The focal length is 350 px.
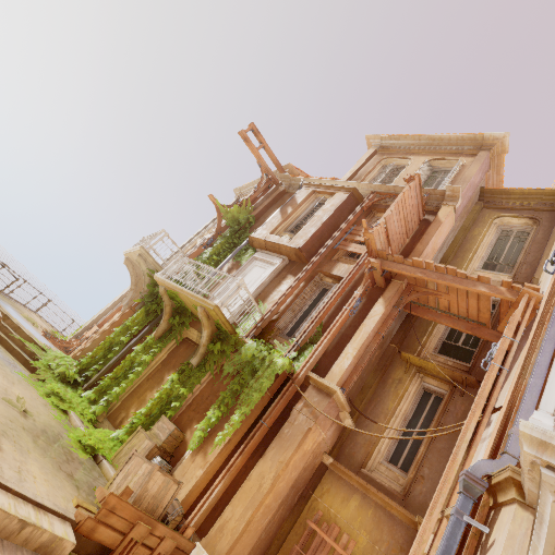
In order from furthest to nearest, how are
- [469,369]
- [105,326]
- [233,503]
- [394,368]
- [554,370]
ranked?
[105,326], [394,368], [469,369], [233,503], [554,370]

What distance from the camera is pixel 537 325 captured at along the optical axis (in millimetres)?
4650

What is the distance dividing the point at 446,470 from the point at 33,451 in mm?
7200

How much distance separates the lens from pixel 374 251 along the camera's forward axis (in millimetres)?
10470

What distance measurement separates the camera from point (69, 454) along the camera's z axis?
25.6 feet

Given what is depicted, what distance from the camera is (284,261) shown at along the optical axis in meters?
13.2

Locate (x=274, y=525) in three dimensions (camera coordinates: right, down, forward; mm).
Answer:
(-52, 5682, 8327)

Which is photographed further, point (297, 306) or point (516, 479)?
point (297, 306)

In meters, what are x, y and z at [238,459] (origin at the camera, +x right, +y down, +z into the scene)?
(-0.89, 4.21, 8.36)

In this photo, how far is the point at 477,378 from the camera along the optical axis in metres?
9.38

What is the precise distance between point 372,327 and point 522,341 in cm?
357

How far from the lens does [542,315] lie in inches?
186

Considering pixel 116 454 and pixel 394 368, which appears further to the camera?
pixel 394 368

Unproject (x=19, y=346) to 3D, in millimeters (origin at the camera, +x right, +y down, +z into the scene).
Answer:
(-8268, 2175, 11730)

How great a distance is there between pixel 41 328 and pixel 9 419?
11476 mm

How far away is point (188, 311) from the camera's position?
12.2 m

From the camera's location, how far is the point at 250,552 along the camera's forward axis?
788 centimetres

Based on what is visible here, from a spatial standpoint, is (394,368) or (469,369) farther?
(394,368)

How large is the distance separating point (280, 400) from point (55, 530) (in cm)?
503

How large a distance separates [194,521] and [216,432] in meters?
1.84

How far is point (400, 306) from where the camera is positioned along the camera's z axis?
33.2ft

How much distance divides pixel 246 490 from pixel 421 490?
4.03 m

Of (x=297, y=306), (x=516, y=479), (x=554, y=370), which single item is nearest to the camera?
(x=554, y=370)
